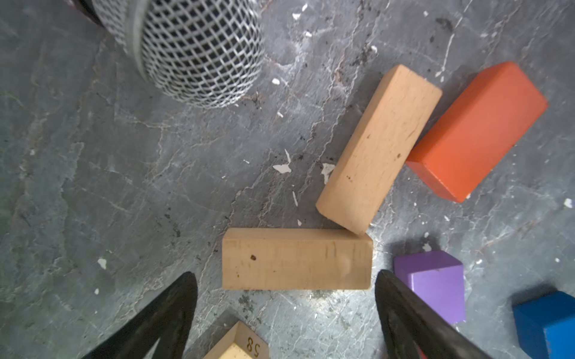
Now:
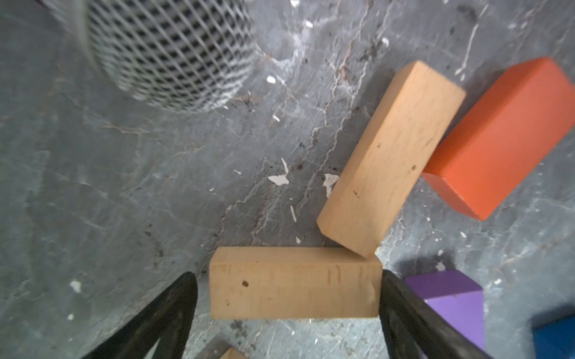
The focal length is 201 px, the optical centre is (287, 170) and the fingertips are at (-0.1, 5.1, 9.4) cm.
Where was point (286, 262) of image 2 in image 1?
[289, 239]
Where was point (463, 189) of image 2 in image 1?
[443, 175]
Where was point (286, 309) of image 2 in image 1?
[289, 280]
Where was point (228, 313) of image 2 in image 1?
[238, 283]
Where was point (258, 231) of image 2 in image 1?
[264, 214]
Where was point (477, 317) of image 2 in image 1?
[459, 291]
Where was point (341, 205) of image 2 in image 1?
[336, 189]
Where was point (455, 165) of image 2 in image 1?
[435, 154]
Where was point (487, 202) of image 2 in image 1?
[464, 187]
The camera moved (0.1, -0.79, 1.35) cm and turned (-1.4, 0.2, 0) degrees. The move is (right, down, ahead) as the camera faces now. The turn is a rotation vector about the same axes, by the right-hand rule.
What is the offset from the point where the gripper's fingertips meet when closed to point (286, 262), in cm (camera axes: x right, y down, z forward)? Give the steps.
In image 1: (289, 239)
Lens distortion: small
With the camera's turn undone = (289, 239) rotated by (1.4, -0.2, 0) degrees = (288, 234)
Parallax in y = 234 − 262 = -28 px
Pixels from centre = 234 − 170 = 64 px
Depth = (focal length × move down − pixels from centre × move ahead) / parallax = (201 × (-0.79) − 64 × 1.35) / (-28) = (-158.79 − 86.4) / (-28) = -245.19 / (-28) = 8.8 cm
Right of the camera ≈ 0.0 cm
Down from the camera ≈ 3.8 cm
Offset = (right, down, depth) − fingertips = (0.0, 3.8, 8.8) − (-0.1, 5.1, 9.4) = (0.1, -1.3, -0.6) cm
Is that point where the fingertips would close? maybe
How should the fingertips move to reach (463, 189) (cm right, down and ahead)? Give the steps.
In image 1: (443, 175)
Lens distortion: small
With the camera's turn undone = (443, 175) rotated by (1.4, -0.2, 0) degrees = (442, 170)
Parallax in x = 442 − 463 = -21 px
Pixels from centre = 442 − 287 = 155 px
Depth = (focal length × move right − pixels from centre × move ahead) / parallax = (201 × 0.1 − 155 × 1.35) / (-21) = (20.1 − 209.25) / (-21) = -189.15 / (-21) = 9.0 cm
Right of the camera = (x − centre x) × depth / focal length = (463 − 287) × 9.0 / 201 = 7.9 cm
Down from the camera = (y − centre y) × depth / focal length = (189 − 170) × 9.0 / 201 = 0.9 cm
Offset = (right, down, depth) − fingertips = (7.9, 0.9, 9.0) − (-0.1, 5.1, 9.4) = (8.0, -4.2, -0.4) cm
Is that point where the fingertips would close? no
